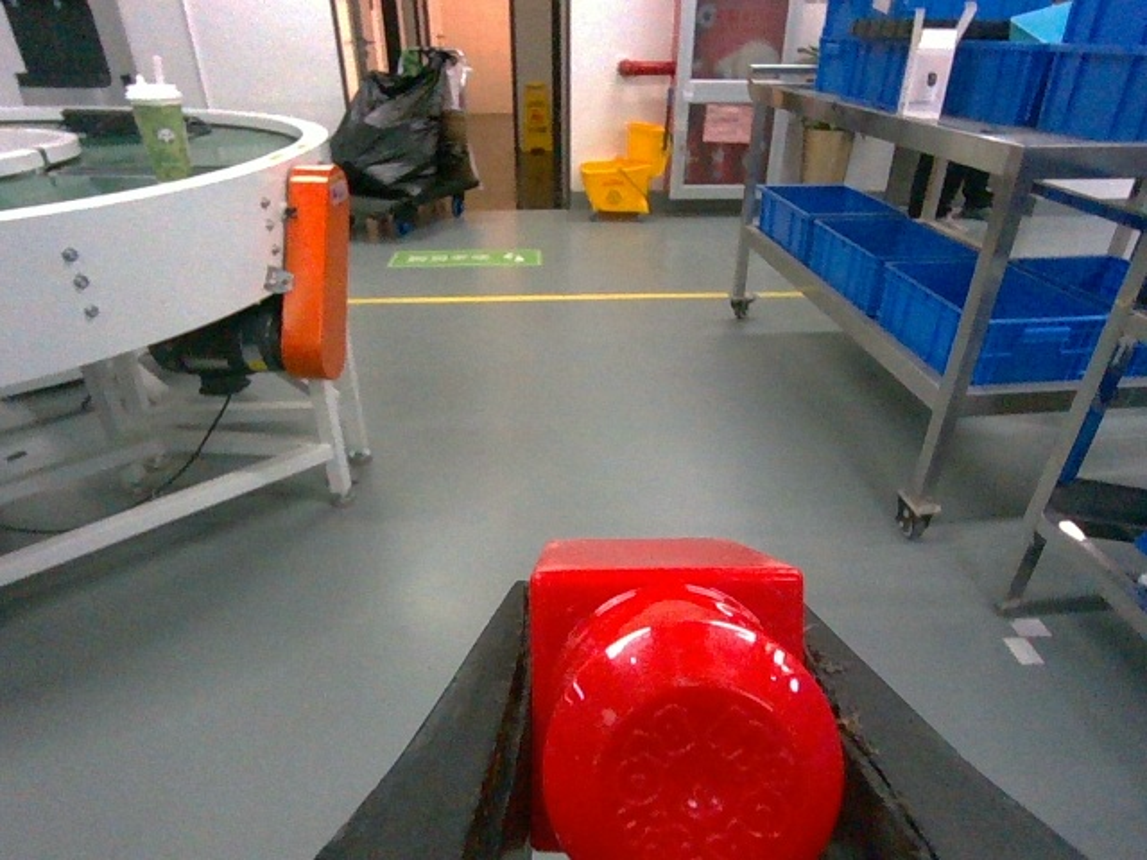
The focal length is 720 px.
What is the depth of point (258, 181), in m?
1.37
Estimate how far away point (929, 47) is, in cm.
173.6
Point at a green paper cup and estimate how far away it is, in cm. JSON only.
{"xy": [158, 129], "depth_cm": 130.9}
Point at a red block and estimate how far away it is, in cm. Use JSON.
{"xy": [671, 706], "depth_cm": 6.3}
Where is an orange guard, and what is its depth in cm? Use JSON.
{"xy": [316, 273], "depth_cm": 146.1}
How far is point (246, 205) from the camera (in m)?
1.34
